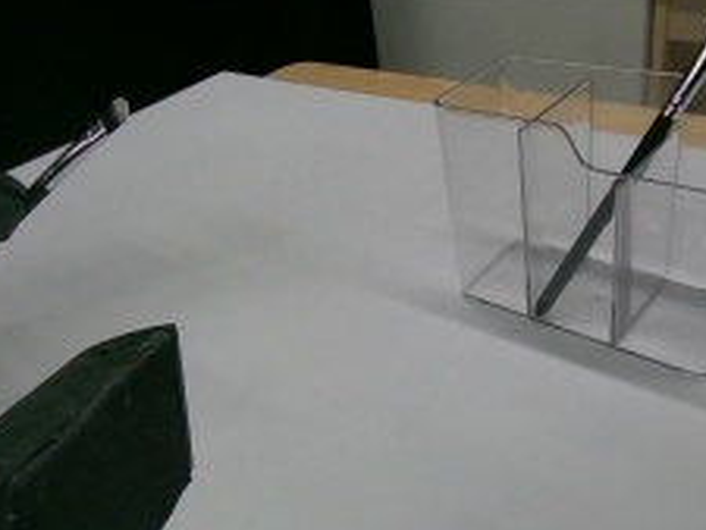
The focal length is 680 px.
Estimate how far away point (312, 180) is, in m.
0.472
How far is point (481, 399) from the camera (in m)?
0.284
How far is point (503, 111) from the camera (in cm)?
31.6
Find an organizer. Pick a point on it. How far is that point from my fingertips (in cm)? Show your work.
Where the fingertips would meet: at (478, 349), depth ~ 11.2 cm
Organizer: at (691, 274), depth ~ 25.0 cm
Ahead = object depth - fingertip depth = 25.0 - 11.2 = 13.8 cm
Right of the fingertips ~ 8.9 cm
Down from the fingertips ~ -2.0 cm
Straight-line distance = sqrt(ahead**2 + right**2 + down**2) = sqrt(13.8**2 + 8.9**2 + (-2.0)**2) = 16.5 cm
